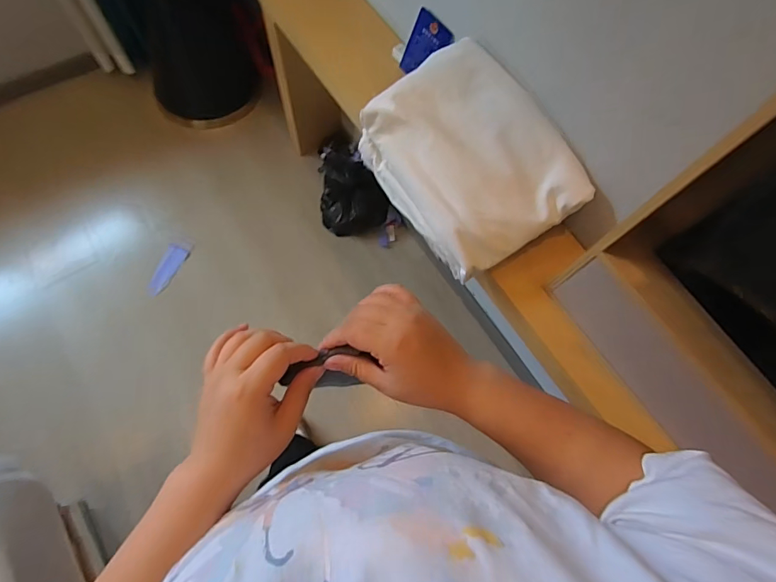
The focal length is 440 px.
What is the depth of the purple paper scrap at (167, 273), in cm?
157.5
